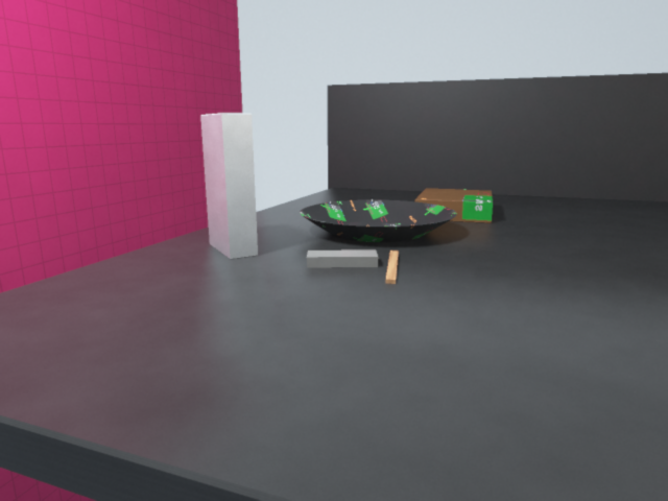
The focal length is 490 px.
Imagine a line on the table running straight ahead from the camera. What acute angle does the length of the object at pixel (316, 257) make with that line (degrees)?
90°

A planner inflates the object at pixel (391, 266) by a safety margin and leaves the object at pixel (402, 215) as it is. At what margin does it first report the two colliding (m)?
0.027 metres

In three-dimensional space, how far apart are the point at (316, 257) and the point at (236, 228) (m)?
0.090 metres

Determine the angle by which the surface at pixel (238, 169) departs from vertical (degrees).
0°

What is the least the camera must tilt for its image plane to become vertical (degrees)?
14°

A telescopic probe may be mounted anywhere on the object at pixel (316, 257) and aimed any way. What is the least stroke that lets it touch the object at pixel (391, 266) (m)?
0.010 metres

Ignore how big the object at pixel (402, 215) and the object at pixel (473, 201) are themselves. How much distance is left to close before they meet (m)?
0.005 metres

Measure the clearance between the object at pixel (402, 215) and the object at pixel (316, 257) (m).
0.042 metres

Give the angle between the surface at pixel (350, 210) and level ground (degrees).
34°

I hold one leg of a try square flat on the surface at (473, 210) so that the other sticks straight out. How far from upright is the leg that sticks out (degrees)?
90°

